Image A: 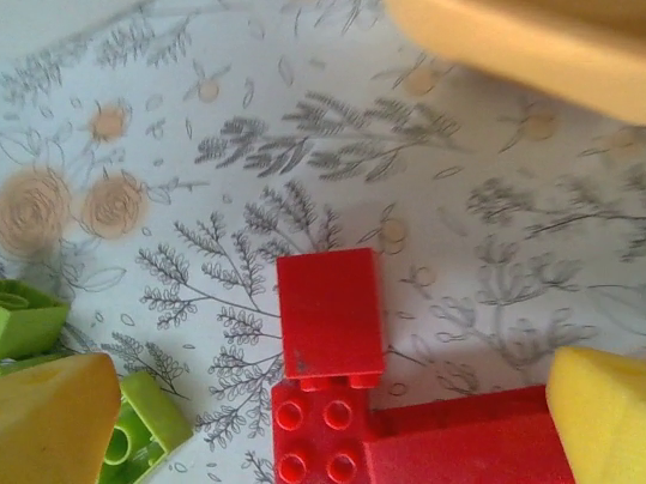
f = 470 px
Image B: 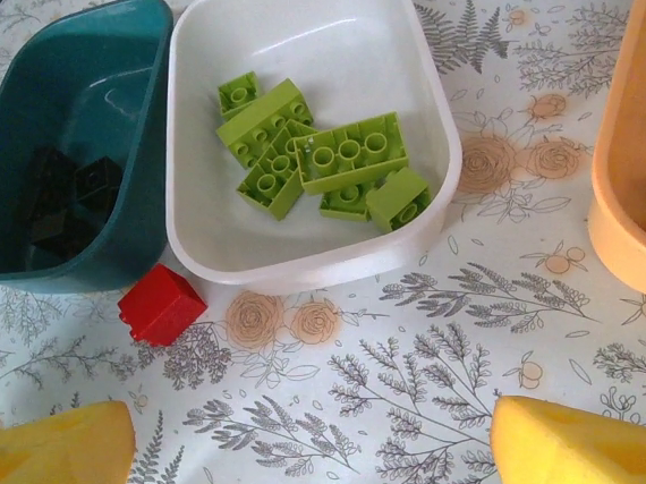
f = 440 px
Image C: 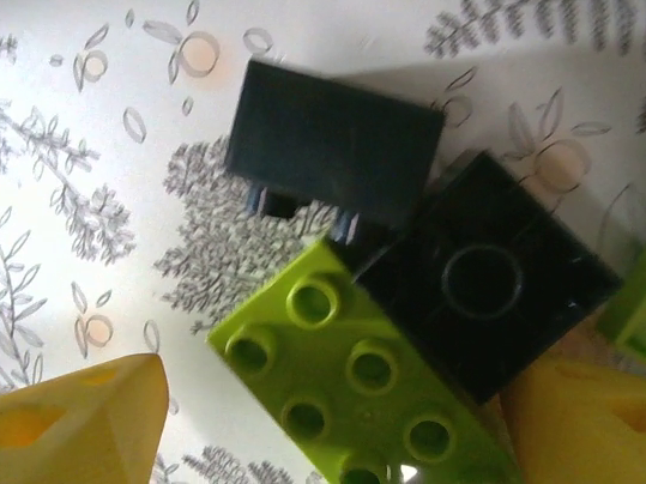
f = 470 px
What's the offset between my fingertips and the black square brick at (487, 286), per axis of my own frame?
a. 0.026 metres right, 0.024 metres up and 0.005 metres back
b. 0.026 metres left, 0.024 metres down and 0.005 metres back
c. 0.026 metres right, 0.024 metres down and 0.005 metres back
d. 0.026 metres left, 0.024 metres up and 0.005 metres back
a

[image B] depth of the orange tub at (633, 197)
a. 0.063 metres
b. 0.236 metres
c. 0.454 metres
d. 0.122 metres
b

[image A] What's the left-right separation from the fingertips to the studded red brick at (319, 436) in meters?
0.004 metres left

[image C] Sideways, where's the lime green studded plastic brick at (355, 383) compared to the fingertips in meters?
0.004 metres right

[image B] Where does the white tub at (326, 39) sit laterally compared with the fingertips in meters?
0.017 metres right

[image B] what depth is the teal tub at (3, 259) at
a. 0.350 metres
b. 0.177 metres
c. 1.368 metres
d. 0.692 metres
a

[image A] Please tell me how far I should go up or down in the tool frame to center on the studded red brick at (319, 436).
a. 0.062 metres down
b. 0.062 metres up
a

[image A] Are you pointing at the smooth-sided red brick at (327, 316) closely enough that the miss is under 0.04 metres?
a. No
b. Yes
b

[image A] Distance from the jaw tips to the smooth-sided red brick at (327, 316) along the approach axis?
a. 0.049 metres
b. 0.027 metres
a

